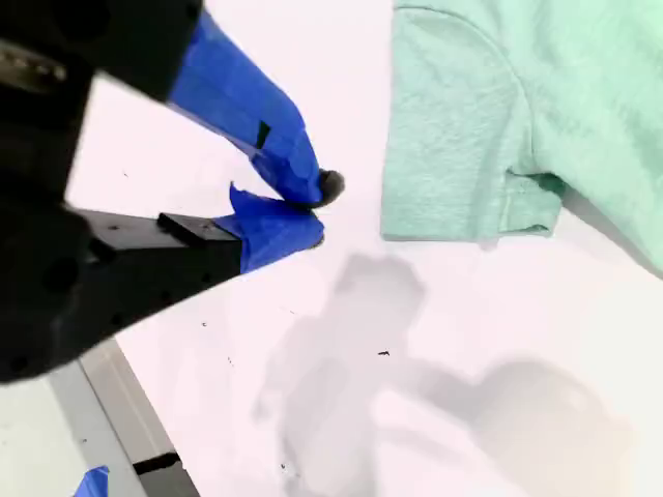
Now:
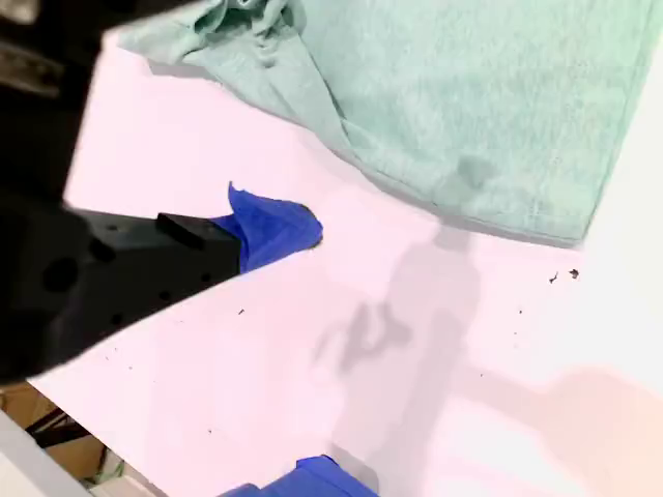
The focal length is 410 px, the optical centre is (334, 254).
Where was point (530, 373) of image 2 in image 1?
out of view
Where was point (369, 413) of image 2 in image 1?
out of view
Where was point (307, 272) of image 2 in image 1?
[536, 357]
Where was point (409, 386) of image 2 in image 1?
out of view
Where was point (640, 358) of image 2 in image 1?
out of view
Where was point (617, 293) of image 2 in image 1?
out of view
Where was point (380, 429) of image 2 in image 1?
out of view
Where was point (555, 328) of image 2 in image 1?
out of view
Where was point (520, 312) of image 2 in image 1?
out of view
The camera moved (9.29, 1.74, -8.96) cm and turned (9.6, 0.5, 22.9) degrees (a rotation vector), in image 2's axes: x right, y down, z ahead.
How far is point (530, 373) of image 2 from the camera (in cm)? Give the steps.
Match in image 1: out of view, so can't triangulate
Depth ≈ 16.4 cm
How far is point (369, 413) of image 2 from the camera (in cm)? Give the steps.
Match in image 1: out of view, so can't triangulate
Depth ≈ 20.5 cm
